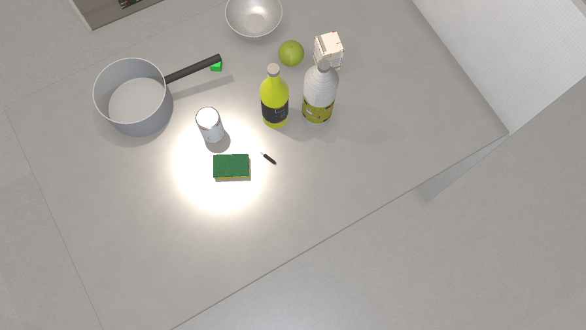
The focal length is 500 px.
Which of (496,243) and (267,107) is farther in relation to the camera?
(496,243)

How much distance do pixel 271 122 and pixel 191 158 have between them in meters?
0.255

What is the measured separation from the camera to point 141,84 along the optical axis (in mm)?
1508

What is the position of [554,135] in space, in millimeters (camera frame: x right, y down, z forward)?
(1296, -144, 2482)

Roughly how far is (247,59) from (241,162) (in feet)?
1.114

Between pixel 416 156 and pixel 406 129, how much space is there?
86 millimetres

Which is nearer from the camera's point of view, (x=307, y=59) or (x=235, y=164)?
(x=235, y=164)

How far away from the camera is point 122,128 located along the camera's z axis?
1.398 meters

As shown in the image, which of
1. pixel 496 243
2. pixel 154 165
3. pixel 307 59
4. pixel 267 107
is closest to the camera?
pixel 267 107

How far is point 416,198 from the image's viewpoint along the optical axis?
237.8 cm

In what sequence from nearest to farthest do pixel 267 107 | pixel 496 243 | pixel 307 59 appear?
pixel 267 107 → pixel 307 59 → pixel 496 243

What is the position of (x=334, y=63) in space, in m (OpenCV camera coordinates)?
(0.123, -0.301, 1.483)

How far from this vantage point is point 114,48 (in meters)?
2.580

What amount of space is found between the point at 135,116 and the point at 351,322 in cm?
132.6

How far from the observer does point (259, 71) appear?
5.026 ft

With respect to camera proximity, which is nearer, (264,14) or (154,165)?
(154,165)

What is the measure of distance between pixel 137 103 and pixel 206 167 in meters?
0.289

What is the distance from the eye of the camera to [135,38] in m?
2.599

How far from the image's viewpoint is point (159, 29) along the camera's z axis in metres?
2.616

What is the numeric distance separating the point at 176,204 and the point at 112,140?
0.274 meters

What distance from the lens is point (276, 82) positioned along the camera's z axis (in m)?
1.246

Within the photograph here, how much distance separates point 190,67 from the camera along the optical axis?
4.555 ft

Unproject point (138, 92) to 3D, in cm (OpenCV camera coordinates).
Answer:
(-46.2, -21.6, 150.0)
